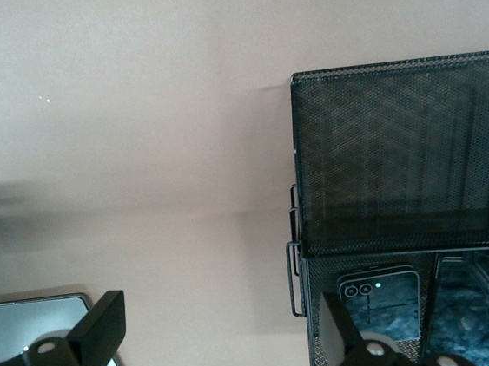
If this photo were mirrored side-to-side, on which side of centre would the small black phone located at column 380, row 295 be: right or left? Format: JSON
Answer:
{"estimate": "left"}
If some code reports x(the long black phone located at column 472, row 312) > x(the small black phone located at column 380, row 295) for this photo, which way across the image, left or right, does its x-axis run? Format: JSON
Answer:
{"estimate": "right"}
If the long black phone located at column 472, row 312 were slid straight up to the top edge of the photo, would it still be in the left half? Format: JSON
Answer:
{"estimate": "no"}
